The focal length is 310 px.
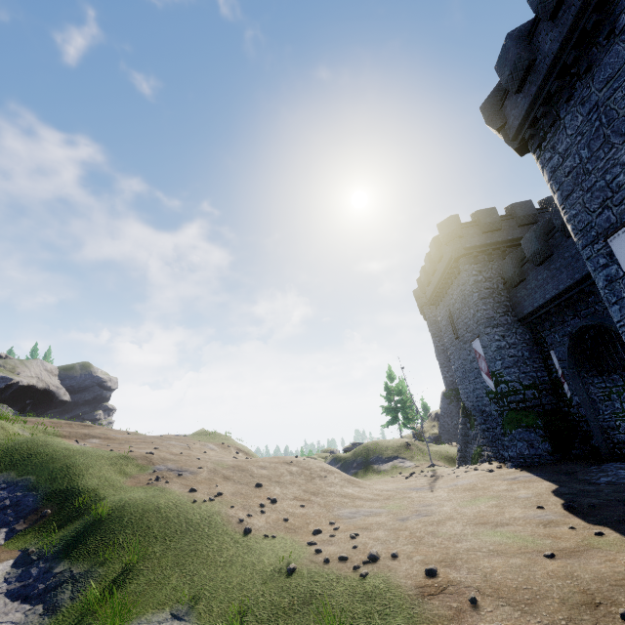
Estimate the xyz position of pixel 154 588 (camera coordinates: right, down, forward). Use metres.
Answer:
(-4.08, 7.15, 8.09)

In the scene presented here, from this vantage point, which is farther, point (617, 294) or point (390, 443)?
point (390, 443)

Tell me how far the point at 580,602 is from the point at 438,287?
25360 millimetres

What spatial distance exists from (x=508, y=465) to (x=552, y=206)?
1456 cm

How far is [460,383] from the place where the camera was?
28.5 metres

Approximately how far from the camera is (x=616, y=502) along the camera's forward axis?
9.73 metres

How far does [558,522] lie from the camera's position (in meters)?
8.80

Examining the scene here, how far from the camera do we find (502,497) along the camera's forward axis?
12.1 m

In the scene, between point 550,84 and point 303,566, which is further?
point 550,84

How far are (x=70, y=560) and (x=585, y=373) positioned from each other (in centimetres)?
2412

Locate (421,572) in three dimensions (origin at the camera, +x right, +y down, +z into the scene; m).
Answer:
(2.48, 5.92, 7.11)

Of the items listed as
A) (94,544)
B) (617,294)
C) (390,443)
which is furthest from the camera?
(390,443)

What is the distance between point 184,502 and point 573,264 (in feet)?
67.6

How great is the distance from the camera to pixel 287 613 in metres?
6.89

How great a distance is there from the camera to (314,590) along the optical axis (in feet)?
24.2

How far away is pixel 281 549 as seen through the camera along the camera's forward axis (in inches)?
374

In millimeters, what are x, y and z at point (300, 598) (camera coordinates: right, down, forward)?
(-283, 6620, 7242)

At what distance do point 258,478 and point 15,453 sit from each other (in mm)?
12808

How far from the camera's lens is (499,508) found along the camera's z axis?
1093 cm

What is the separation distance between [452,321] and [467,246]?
723cm

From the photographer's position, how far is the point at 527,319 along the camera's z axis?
20266 mm

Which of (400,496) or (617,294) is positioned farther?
(400,496)

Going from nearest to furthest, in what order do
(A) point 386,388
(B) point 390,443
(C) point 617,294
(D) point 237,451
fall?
(C) point 617,294 → (D) point 237,451 → (B) point 390,443 → (A) point 386,388
